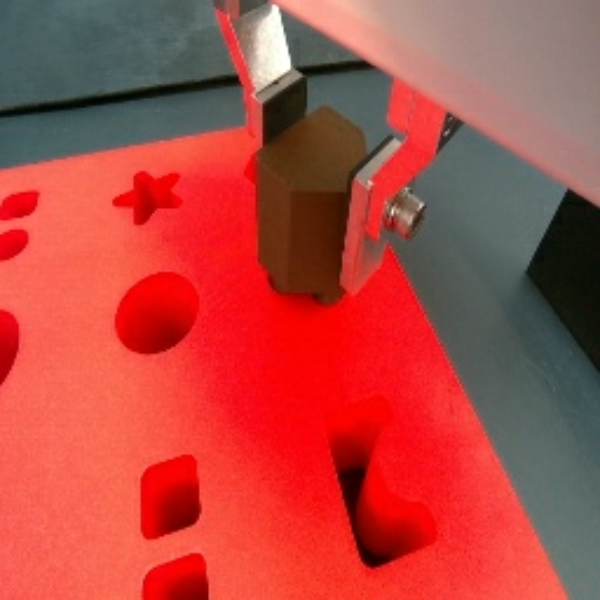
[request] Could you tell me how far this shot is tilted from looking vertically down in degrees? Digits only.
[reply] 42
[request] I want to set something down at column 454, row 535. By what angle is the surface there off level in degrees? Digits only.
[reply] 1
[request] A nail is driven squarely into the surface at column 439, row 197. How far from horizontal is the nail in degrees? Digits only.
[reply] 90
